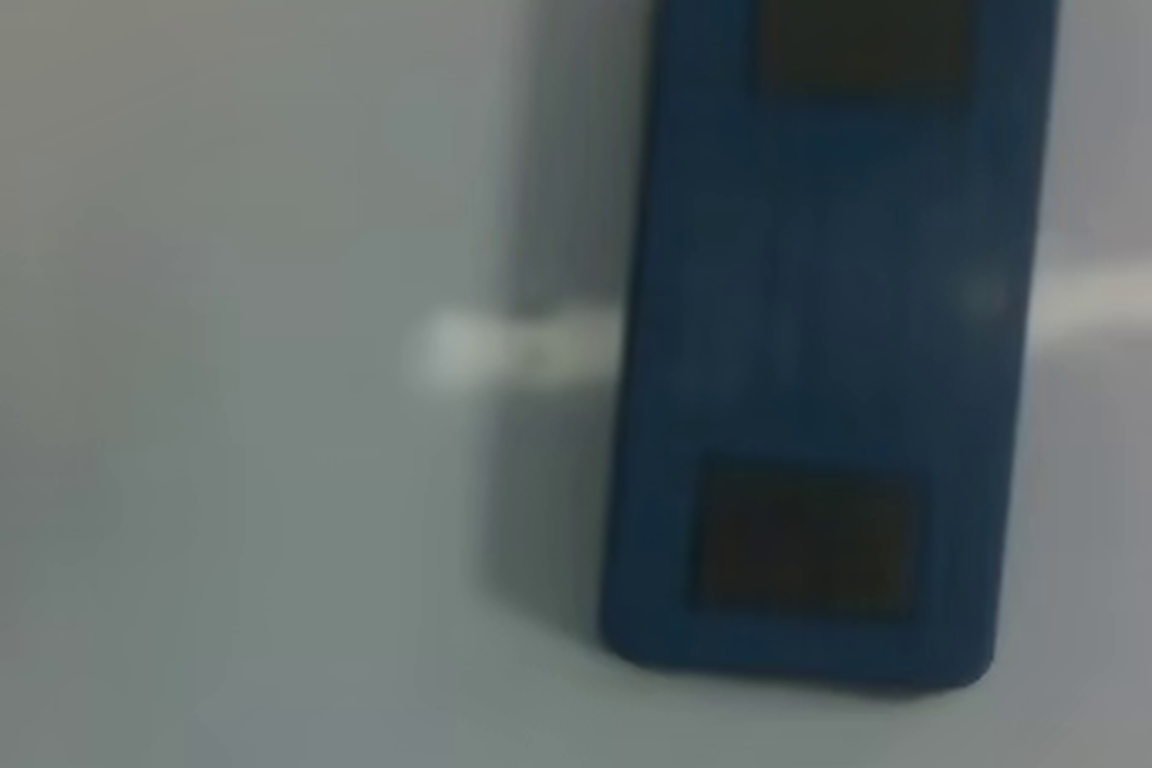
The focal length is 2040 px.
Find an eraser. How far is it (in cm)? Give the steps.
Pixel: (837, 281)
Edges: (631, 265), (1027, 301)
Size in pixels = √((1027 − 631)² + (301 − 265)²) = 398 px
True size ≈ 5.4 cm
Distance = focal length × true size / size in pixels = 2040 × 5.4 / 398 = 27.7 cm
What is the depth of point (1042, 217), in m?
0.30
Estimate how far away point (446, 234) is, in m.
0.30
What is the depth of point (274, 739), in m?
0.31
